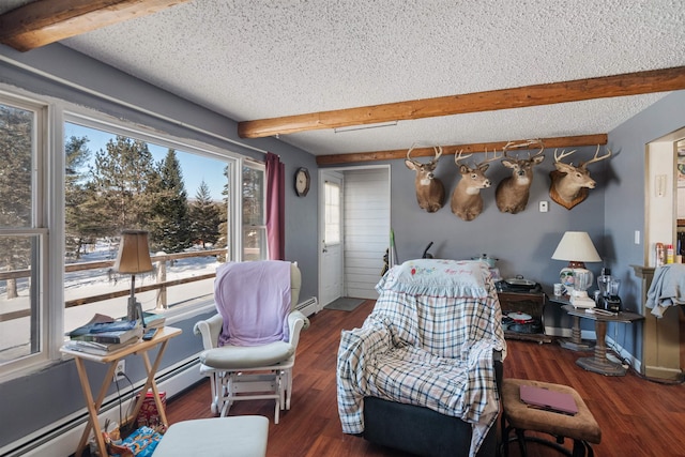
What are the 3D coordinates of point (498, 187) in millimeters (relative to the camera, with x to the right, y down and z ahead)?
(1961, -512, 4031)

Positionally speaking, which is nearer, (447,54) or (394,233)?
(447,54)

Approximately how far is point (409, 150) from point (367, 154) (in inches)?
28.1

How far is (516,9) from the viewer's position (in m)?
1.49

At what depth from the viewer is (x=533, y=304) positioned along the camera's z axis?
366 cm

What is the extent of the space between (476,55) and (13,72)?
248cm

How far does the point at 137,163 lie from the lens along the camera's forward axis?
2.45 metres

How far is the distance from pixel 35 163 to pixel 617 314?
4.46 m

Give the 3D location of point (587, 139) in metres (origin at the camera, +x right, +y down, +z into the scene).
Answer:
(2.79, -1.01, 3.65)

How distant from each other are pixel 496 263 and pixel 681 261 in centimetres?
165

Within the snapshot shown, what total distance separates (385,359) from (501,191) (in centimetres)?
289

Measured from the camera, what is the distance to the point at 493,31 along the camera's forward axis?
1672mm

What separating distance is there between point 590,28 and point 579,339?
10.4ft

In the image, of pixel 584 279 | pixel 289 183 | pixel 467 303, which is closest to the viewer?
pixel 467 303

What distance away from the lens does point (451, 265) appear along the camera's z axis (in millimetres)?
2490

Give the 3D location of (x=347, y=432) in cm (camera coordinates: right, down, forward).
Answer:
(3, 120, 188)

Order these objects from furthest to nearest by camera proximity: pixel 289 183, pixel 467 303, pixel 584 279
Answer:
1. pixel 289 183
2. pixel 584 279
3. pixel 467 303

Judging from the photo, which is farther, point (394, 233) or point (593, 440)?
point (394, 233)

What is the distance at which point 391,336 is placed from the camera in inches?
89.3

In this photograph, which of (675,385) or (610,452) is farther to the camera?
(675,385)

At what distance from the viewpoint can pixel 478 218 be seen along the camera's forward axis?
13.7ft

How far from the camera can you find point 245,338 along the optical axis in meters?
2.53

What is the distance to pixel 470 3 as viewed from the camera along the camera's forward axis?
146 centimetres
